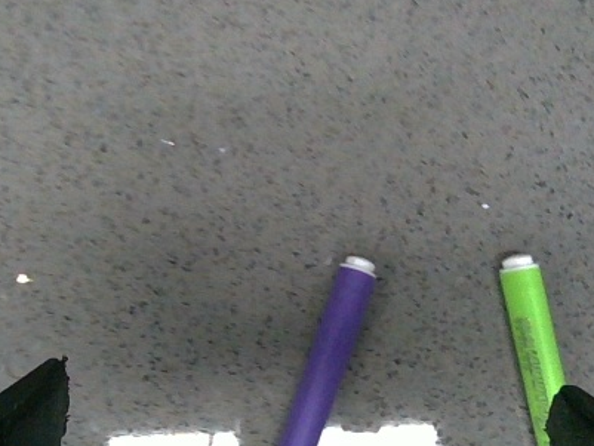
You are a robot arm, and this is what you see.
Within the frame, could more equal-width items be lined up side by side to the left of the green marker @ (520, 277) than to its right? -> yes
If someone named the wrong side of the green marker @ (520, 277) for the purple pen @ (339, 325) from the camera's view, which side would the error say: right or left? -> right
